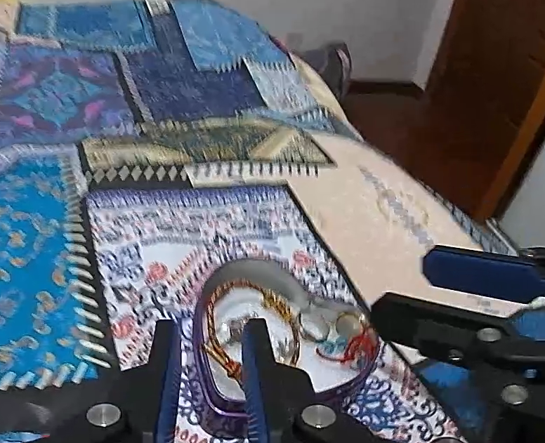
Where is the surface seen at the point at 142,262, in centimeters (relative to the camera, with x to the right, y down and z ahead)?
(-8.2, 2.6, 26.4)

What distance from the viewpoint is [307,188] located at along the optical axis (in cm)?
38.2

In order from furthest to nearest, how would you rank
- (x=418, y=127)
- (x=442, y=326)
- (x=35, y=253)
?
1. (x=418, y=127)
2. (x=35, y=253)
3. (x=442, y=326)

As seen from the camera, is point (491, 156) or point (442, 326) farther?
point (491, 156)

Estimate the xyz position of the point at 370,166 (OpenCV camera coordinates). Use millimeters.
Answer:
(105, -58, 449)

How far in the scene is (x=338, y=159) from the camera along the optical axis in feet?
1.457

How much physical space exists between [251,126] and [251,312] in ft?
0.983

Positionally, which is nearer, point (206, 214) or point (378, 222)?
point (206, 214)

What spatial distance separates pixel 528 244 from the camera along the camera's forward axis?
117.3 centimetres

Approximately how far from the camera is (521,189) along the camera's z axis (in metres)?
1.187

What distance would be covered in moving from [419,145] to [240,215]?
5.725 feet

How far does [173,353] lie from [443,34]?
2.322 m

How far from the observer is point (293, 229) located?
0.333 meters

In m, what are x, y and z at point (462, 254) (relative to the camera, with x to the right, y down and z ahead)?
(0.081, 0.014, 0.170)

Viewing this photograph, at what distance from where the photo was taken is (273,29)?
65.68 inches

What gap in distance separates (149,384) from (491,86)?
208.8cm

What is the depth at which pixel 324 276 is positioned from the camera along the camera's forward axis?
302mm

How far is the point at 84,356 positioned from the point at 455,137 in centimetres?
210.7

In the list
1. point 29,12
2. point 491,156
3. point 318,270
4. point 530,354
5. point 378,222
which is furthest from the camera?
point 491,156

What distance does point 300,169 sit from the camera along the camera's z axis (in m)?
0.404

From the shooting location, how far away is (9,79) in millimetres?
489

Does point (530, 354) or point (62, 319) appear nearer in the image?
point (530, 354)

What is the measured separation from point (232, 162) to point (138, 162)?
82mm
